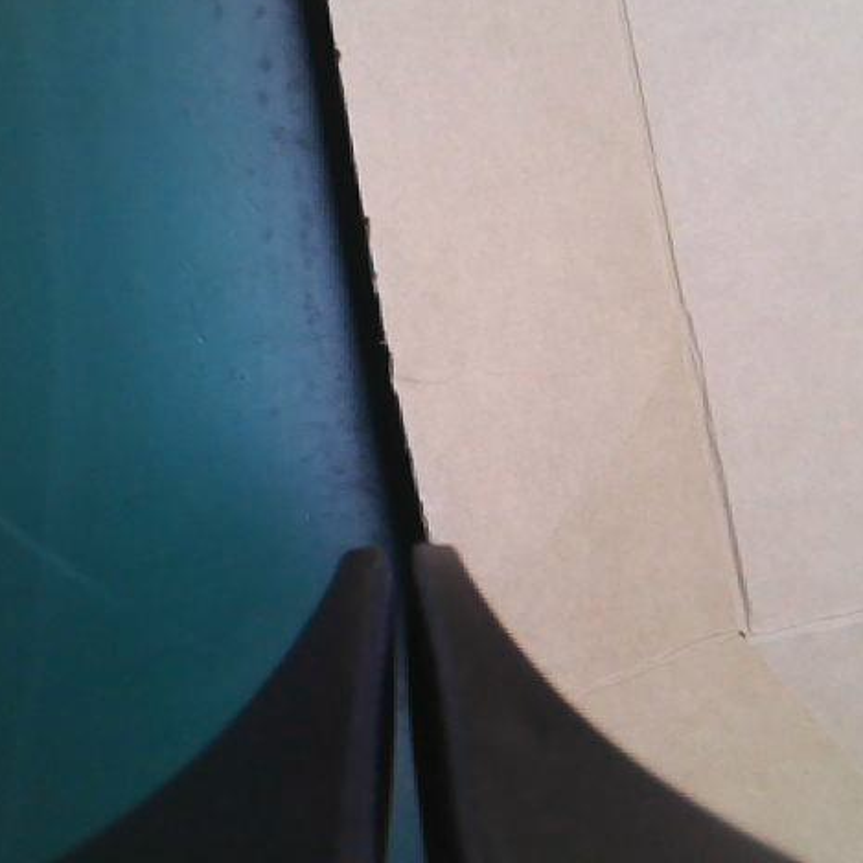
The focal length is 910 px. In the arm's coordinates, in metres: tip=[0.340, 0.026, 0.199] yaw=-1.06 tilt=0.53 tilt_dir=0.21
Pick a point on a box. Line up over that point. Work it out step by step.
Box: at (584, 311)
Spot straight below the gripper: (321, 560)
Offset right in the picture: about 0.076 m
Offset up in the picture: about 0.068 m
Picture right, in the arm's axes = (cos(yaw), sin(yaw)) = (cos(-1.06), sin(-1.06)) = (0.489, -0.872)
Picture up, in the arm's axes = (-sin(yaw), cos(yaw)) = (0.872, 0.489)
Move = offset right * picture right + offset up * picture up = 0.076 * (0.489, -0.872) + 0.068 * (0.872, 0.489) = (0.096, -0.033) m
Target = tip + move = (0.340, 0.026) + (0.096, -0.033) = (0.436, -0.007) m
Distance to move = sqrt(0.096^2 + (-0.033)^2) = 0.102 m
Already lined up (within 0.02 m)? 0.102 >= 0.02, so no
